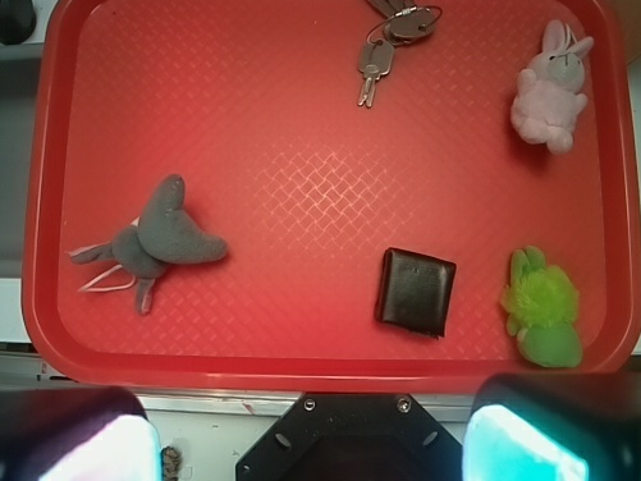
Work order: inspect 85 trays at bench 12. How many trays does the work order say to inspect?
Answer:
The work order says to inspect 85 trays.
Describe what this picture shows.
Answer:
A red tray seen from above holds a bunch of keys, a dark wallet-like item and three small plush toys, with parts of a gripper at the bottom edge.
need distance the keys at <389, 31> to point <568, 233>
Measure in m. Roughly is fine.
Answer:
Approximately 0.19 meters.
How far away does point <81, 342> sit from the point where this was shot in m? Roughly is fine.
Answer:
Estimated at 0.26 meters.
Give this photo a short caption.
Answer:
Small items on a red tray
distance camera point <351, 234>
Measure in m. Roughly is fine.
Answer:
I'd estimate 0.28 meters.
